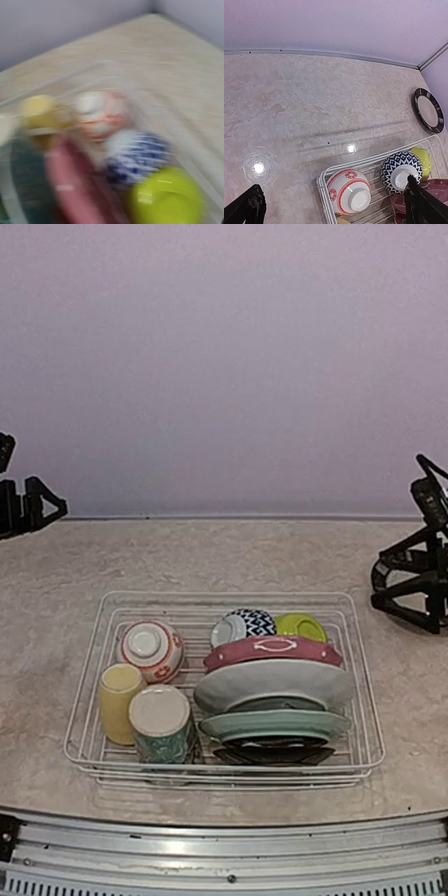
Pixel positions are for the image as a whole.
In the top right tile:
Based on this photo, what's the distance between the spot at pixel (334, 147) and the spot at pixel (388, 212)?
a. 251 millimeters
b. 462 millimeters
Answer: a
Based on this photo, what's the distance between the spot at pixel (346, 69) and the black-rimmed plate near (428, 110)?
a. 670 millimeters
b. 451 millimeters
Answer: b
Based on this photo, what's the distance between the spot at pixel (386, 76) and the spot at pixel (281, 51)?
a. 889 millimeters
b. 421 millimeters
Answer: b
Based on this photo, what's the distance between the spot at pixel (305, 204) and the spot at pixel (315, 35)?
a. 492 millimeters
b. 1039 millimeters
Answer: a
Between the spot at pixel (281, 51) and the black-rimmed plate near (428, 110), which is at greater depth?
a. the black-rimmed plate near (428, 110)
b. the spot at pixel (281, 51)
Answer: a
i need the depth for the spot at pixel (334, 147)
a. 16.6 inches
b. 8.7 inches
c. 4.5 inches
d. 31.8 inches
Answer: a
